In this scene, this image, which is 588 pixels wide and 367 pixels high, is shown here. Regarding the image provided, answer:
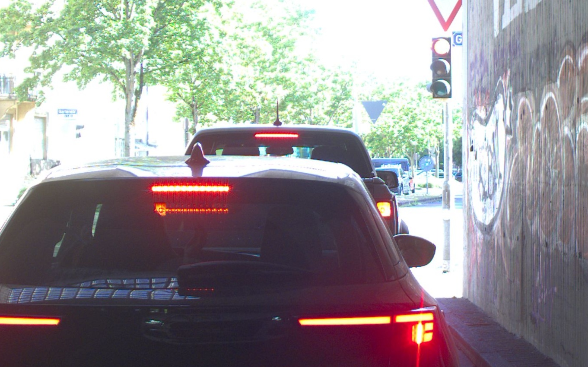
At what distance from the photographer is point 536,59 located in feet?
38.5

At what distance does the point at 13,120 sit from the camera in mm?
62698

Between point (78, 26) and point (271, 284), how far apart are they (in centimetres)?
5413

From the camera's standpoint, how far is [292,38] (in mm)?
77761

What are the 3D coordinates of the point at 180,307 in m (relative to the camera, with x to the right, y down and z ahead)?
(-0.33, 0.36, 4.37)

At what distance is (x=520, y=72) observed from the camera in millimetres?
12728

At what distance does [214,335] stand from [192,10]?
53168 mm

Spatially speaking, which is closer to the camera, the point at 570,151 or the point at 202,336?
the point at 202,336

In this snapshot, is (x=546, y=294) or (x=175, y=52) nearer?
(x=546, y=294)

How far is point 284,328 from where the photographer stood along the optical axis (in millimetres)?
4263

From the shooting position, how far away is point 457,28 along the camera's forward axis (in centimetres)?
1959

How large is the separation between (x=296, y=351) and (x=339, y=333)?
14cm

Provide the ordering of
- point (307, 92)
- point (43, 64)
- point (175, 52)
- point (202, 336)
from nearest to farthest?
1. point (202, 336)
2. point (175, 52)
3. point (43, 64)
4. point (307, 92)

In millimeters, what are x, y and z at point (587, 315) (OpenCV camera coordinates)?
(1952, 870, 9790)

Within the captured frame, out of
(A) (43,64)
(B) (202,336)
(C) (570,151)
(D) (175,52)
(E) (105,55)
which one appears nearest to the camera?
(B) (202,336)

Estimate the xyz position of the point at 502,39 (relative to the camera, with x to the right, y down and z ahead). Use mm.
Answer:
(1951, -1339, 13789)

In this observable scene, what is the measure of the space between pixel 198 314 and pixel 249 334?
26 cm

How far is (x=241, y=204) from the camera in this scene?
4709 mm

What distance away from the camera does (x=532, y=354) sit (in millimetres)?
11166

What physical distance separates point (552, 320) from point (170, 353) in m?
7.16

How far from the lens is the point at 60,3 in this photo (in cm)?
6031

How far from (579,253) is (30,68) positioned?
5629cm

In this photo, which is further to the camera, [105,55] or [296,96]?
[296,96]
